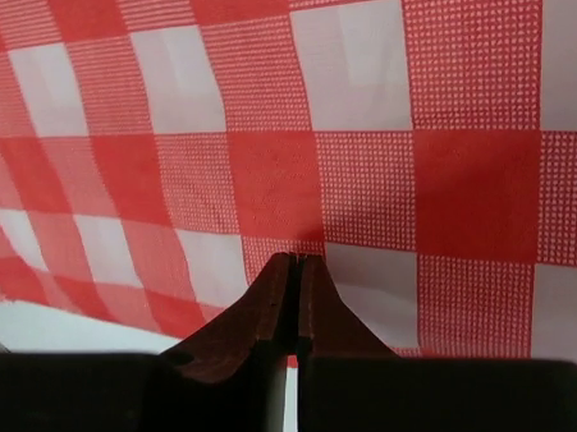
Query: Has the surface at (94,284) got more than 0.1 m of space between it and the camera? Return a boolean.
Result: true
